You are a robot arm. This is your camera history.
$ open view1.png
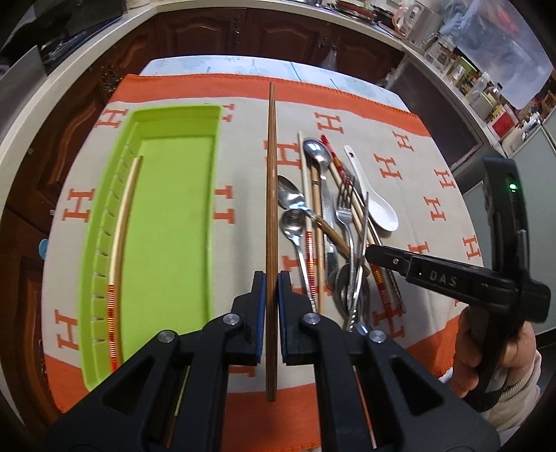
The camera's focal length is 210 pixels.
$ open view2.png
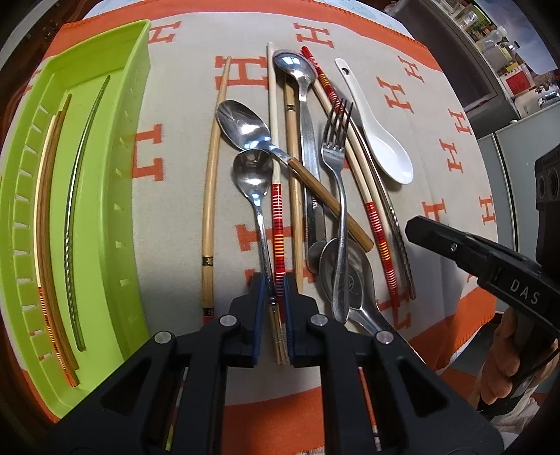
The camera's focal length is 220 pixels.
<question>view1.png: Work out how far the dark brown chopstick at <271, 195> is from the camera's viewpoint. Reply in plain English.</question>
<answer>Around 13.8 cm.</answer>
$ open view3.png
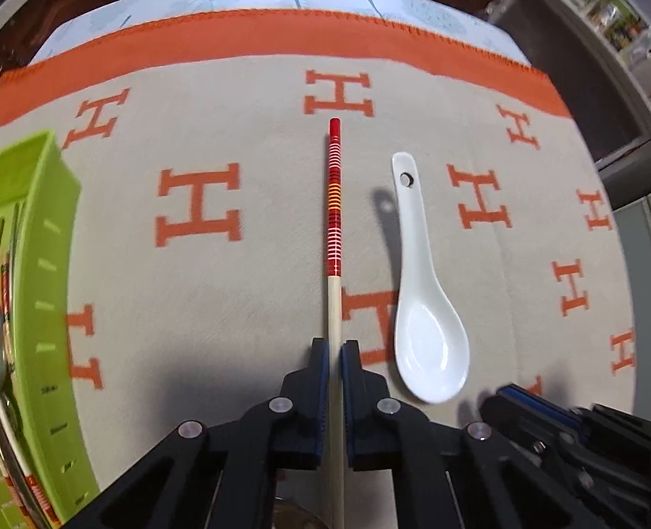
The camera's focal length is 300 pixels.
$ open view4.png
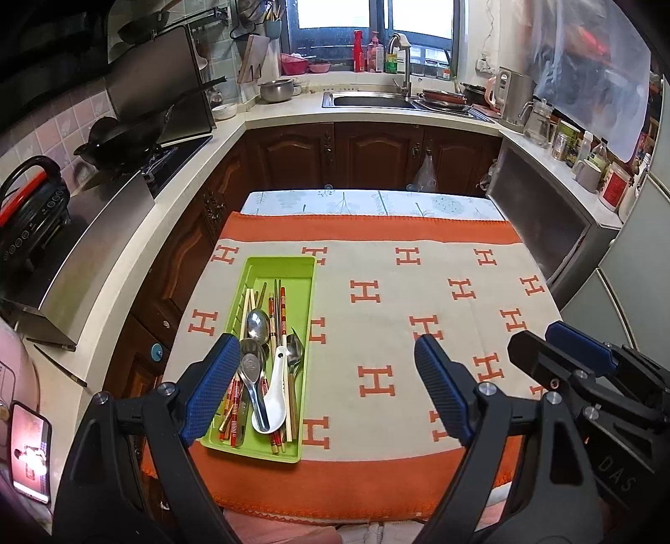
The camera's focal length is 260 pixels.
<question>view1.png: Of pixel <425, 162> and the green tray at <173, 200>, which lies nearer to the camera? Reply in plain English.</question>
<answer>Looks like the green tray at <173, 200>.</answer>
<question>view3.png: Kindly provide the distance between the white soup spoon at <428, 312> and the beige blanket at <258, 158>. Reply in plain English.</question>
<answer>They're about 12.0 cm apart.</answer>
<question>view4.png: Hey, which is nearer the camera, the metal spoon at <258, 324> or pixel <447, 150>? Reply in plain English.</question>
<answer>Looks like the metal spoon at <258, 324>.</answer>
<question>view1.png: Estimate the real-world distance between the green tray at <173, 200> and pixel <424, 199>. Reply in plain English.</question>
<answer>Estimated: 36.6 cm.</answer>
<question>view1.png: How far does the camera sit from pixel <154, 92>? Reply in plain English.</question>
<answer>Somewhere near 27.5 cm.</answer>
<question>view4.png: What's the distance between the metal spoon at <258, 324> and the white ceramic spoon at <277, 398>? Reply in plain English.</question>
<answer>Roughly 11.5 cm in a straight line.</answer>
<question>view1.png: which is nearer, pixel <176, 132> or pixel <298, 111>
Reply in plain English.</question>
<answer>Should be pixel <176, 132>.</answer>
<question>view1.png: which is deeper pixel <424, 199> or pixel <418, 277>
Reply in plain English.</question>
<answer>Pixel <424, 199> is the farther one.</answer>
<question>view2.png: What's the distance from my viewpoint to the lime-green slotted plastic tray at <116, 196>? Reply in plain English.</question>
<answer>Roughly 9.3 cm from the viewpoint.</answer>
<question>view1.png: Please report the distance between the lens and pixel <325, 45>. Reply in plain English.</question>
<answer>67.5 cm or so.</answer>
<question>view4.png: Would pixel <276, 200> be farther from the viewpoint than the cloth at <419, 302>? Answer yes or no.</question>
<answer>Yes.</answer>
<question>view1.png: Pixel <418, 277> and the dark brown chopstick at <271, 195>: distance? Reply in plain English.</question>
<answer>My estimate is 11.8 cm.</answer>
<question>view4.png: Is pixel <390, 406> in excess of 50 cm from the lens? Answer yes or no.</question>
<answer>No.</answer>
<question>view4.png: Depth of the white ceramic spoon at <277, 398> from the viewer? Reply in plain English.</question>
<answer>Around 28.1 cm.</answer>
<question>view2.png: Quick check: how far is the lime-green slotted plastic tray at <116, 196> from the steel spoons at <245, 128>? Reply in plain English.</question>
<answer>Around 9.3 cm.</answer>
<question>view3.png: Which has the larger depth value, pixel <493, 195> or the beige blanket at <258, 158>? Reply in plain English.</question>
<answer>It would be pixel <493, 195>.</answer>
